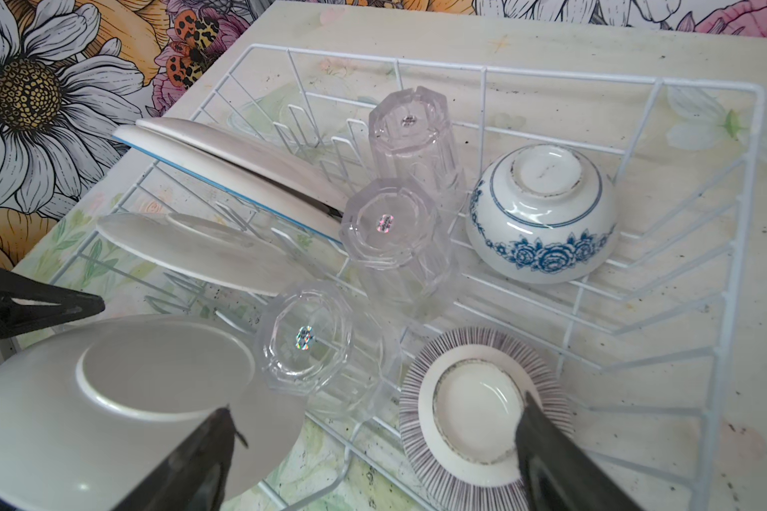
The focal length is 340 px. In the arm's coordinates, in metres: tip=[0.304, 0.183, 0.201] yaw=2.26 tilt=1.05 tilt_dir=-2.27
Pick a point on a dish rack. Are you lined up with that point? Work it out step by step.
Dish rack: at (631, 332)
Going straight down, the gripper lands at: (433, 442)
Error right in the image ≈ 0.144 m
Error up in the image ≈ 0.066 m
Image right, in the arm's axes = (cos(yaw), sin(yaw)) = (cos(2.26), sin(2.26)) = (-0.636, 0.772)
Image up, in the arm's axes = (-sin(yaw), cos(yaw)) = (-0.772, -0.636)
Move = error right × image right + error up × image up = 0.144 × (-0.636, 0.772) + 0.066 × (-0.772, -0.636) = (-0.143, 0.069) m
Goal = tip + move = (0.304, 0.183) + (-0.143, 0.069) = (0.161, 0.252) m
Length of the move = √((-0.143)² + 0.069²) = 0.159 m
Lined up (within 0.02 m)? 0.159 ≥ 0.02, so no
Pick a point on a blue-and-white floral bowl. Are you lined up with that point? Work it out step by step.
Blue-and-white floral bowl: at (541, 222)
Going straight down, the gripper lands at: (433, 442)
Error right in the image ≈ 0.088 m
Error up in the image ≈ 0.123 m
Image right, in the arm's axes = (cos(yaw), sin(yaw)) = (cos(2.26), sin(2.26)) = (-0.636, 0.772)
Image up, in the arm's axes = (-sin(yaw), cos(yaw)) = (-0.772, -0.636)
Move = error right × image right + error up × image up = 0.088 × (-0.636, 0.772) + 0.123 × (-0.772, -0.636) = (-0.151, -0.010) m
Goal = tip + move = (0.304, 0.183) + (-0.151, -0.010) = (0.153, 0.173) m
Length of the move = √((-0.151)² + (-0.010)²) = 0.151 m
Lined up (within 0.02 m)? 0.151 ≥ 0.02, so no
